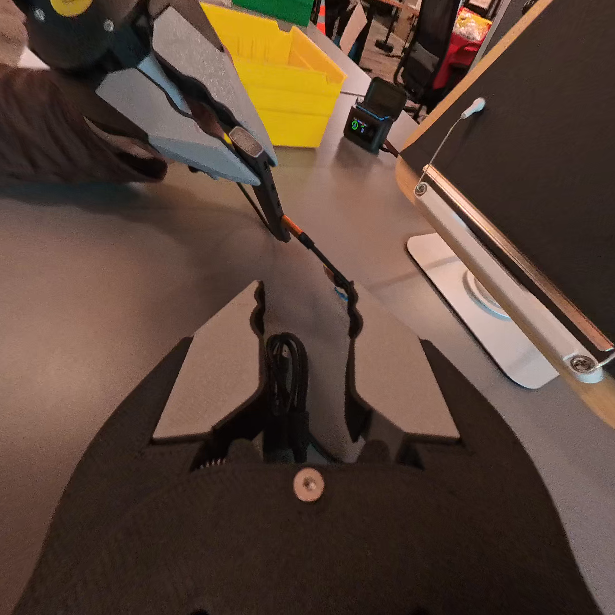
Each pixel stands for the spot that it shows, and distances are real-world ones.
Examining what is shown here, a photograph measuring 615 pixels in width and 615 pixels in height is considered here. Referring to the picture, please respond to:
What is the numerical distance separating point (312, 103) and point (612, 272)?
392mm

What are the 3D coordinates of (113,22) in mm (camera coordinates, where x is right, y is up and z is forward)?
(-107, 156, 142)

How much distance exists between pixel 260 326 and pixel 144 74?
0.16 meters

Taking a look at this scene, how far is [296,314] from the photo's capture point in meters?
0.25

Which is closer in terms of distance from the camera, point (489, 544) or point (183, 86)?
point (489, 544)

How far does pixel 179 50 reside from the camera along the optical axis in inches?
5.64

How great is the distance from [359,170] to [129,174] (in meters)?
0.34

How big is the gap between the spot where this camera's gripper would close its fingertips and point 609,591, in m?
0.31

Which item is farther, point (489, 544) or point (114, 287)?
point (114, 287)

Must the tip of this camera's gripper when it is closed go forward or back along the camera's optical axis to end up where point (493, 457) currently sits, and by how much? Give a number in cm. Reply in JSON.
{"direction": "back", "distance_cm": 9.5}

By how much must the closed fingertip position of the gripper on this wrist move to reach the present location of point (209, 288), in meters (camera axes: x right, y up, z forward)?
(-0.092, 0.003, 0.091)

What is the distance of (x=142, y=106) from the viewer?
14.3 centimetres

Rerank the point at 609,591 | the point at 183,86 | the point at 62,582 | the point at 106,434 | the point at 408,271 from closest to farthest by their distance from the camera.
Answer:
the point at 62,582
the point at 106,434
the point at 183,86
the point at 609,591
the point at 408,271

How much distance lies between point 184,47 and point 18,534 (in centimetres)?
27.5

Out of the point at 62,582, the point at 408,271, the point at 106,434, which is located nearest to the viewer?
the point at 62,582

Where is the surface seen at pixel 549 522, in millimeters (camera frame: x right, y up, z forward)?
(45, -40, 48)

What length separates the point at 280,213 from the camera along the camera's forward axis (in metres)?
0.19

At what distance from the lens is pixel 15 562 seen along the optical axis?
5.07 inches

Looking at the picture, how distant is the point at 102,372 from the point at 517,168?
14.46 inches

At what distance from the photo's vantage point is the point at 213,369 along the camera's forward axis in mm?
79

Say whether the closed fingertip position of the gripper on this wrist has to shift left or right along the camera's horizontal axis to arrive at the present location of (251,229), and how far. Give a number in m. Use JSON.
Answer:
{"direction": "left", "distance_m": 0.065}

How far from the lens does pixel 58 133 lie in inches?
8.83

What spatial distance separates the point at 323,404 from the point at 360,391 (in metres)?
0.15

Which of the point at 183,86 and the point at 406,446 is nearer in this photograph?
the point at 406,446

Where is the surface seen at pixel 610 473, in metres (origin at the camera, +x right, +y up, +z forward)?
(0.279, -0.153, 0.238)

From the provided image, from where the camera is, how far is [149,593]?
38mm

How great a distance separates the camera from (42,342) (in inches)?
7.29
